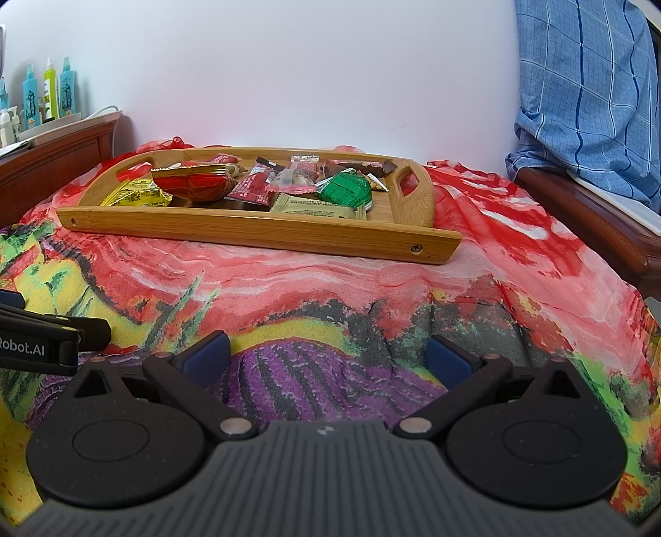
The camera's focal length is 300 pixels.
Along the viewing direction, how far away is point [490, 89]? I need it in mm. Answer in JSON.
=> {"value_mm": 527}
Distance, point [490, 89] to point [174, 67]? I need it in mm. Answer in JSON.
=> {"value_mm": 724}
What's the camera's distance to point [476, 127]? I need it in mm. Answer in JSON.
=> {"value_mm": 578}
